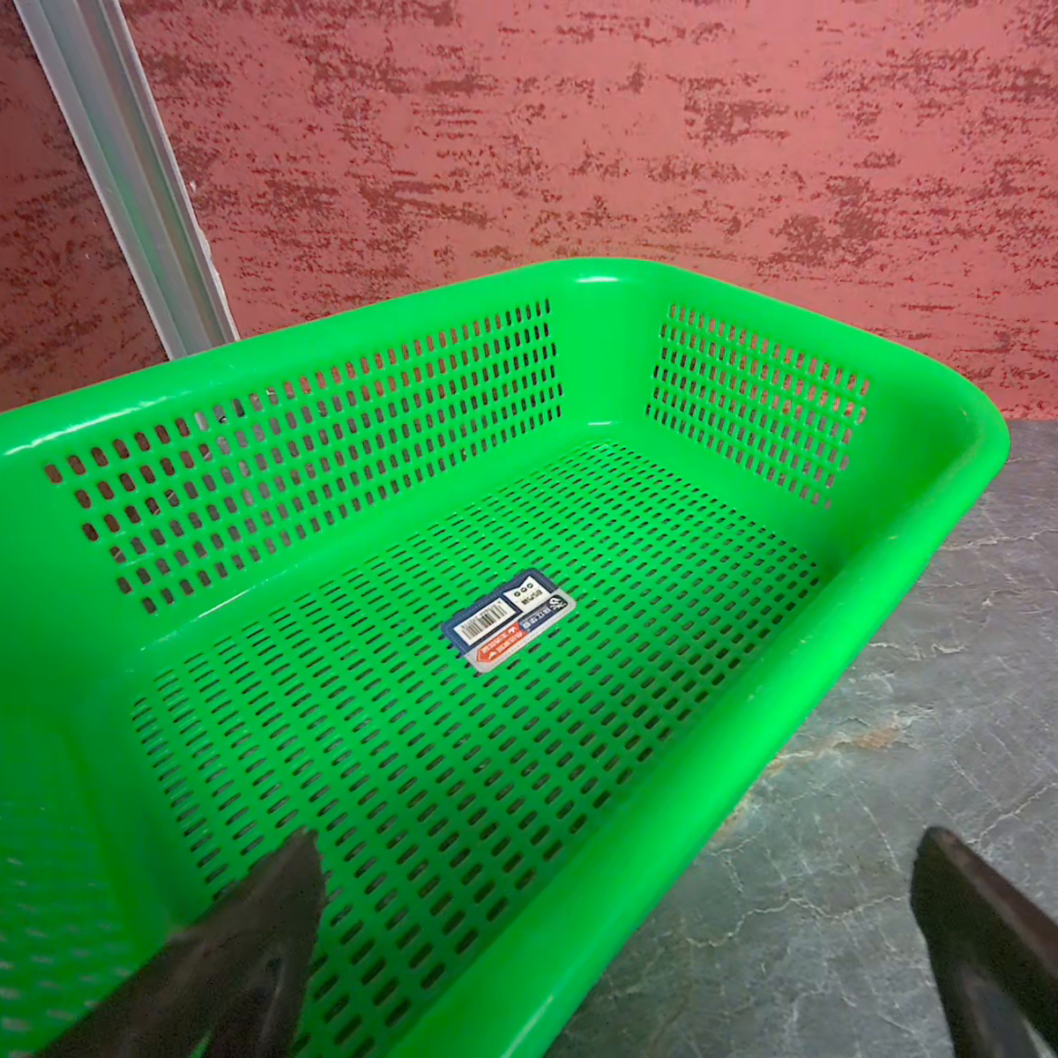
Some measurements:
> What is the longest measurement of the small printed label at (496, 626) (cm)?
5.2 centimeters
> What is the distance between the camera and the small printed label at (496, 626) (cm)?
26.8 centimeters
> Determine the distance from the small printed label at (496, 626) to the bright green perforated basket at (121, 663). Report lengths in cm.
15.0 centimeters
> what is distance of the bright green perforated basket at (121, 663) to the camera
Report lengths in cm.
24.2 centimeters
